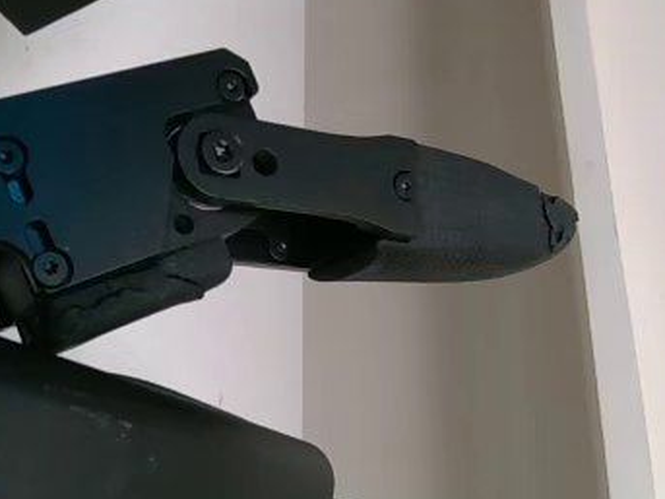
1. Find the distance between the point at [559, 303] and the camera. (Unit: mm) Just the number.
623
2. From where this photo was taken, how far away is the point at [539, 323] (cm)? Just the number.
62.5
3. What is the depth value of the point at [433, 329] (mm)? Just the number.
652
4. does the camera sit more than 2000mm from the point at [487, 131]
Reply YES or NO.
NO.
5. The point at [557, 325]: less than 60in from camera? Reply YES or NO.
YES.
